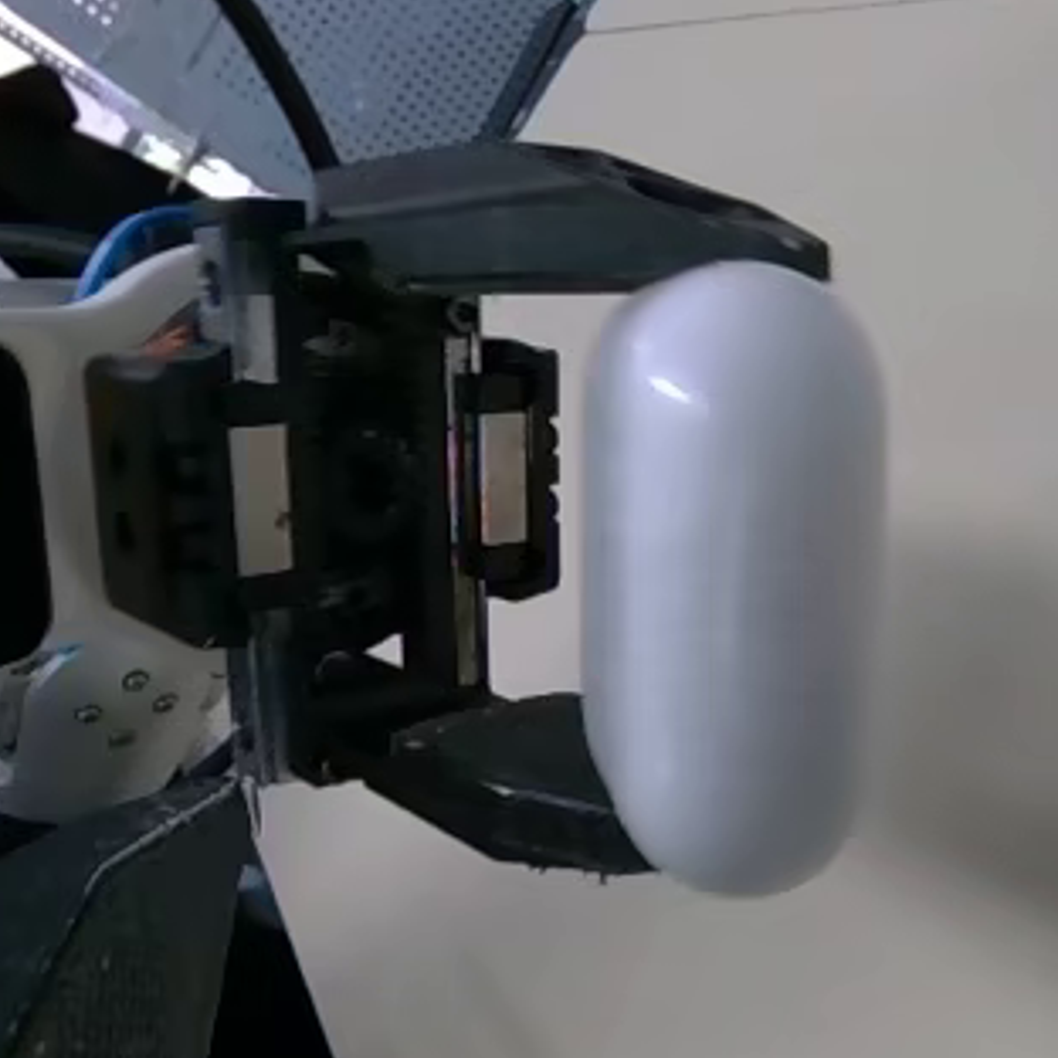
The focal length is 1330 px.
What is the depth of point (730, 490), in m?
0.10
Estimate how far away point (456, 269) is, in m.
0.15
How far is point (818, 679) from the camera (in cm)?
10.8
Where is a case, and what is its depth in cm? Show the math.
Position in the image: (737, 574)
Endpoints: (734, 266), (734, 893)
Size in pixels = 893 - 266 = 627 px
Real size ~ 5.4 cm
Depth = focal length * real size / size in pixels = 1330 * 5.4 / 627 = 11.5 cm
